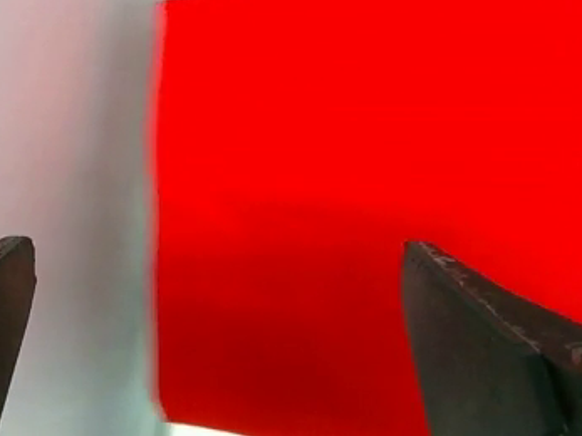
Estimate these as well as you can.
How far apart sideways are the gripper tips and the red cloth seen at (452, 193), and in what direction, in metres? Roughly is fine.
right 0.09m

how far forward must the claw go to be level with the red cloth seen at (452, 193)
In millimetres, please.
about 88mm

